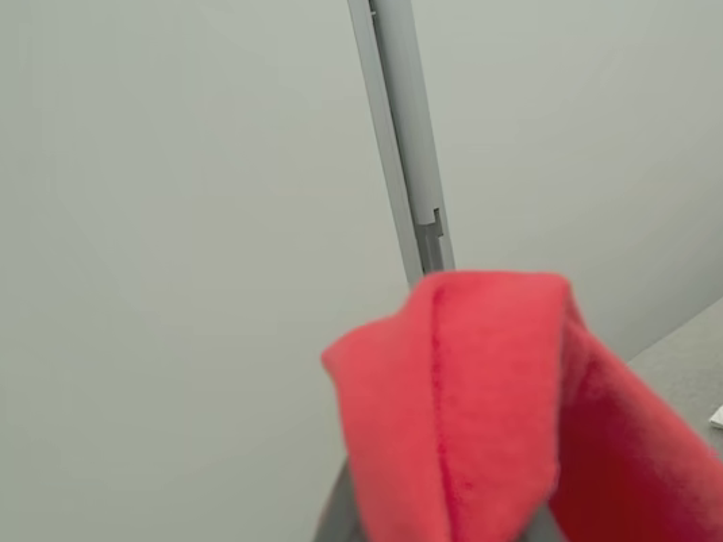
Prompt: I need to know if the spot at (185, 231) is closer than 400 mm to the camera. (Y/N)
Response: N

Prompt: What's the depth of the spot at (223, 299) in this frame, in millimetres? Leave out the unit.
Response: 654

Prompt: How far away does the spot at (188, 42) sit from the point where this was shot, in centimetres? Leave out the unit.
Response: 60.9

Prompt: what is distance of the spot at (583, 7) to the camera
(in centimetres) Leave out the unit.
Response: 87.2

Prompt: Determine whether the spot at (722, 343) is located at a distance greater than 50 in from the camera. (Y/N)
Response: N

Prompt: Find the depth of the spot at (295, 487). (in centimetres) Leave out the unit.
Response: 72.5

